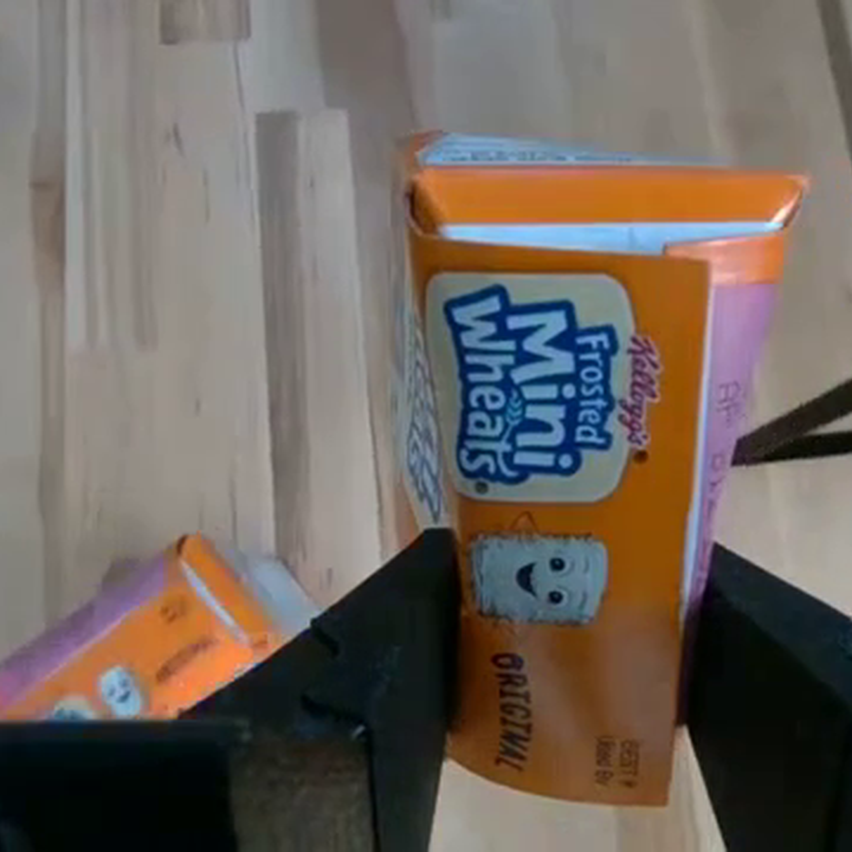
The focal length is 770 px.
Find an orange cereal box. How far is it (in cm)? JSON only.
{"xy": [588, 299], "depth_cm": 7.4}
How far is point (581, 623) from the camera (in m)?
0.083
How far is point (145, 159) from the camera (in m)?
0.361
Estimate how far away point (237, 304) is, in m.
0.351
